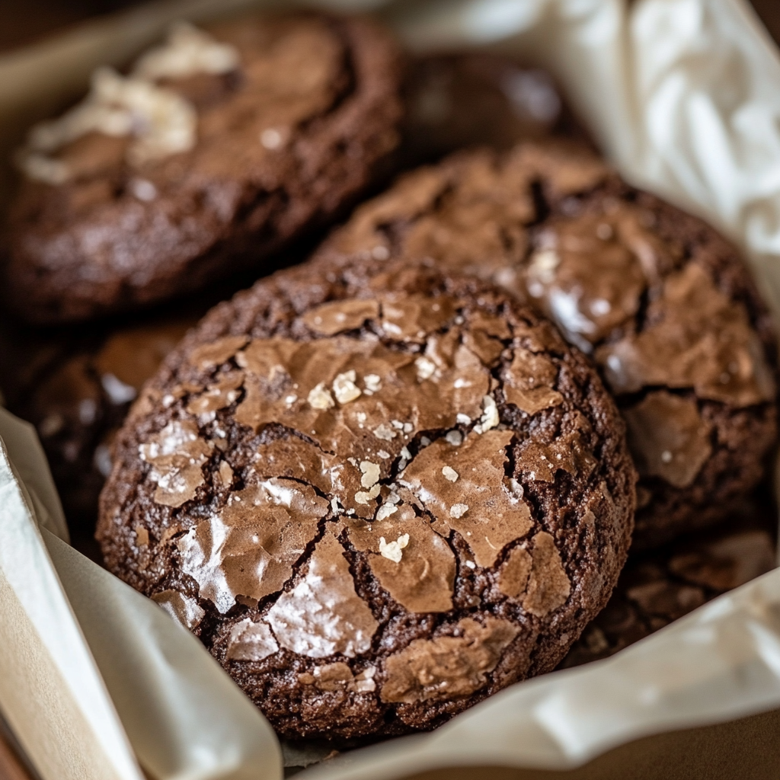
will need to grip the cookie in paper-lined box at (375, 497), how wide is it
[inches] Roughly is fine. 3 inches
